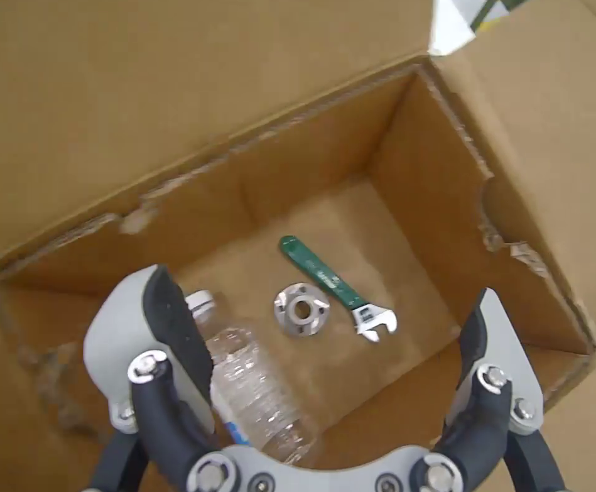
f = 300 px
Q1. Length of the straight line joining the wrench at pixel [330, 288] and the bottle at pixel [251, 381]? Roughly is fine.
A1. 13 cm

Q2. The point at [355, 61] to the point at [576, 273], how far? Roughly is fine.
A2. 19 cm

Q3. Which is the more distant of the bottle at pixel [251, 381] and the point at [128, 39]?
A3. the bottle at pixel [251, 381]

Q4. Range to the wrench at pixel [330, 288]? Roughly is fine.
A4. 32 cm

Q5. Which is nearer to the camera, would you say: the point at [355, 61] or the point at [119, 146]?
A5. the point at [119, 146]

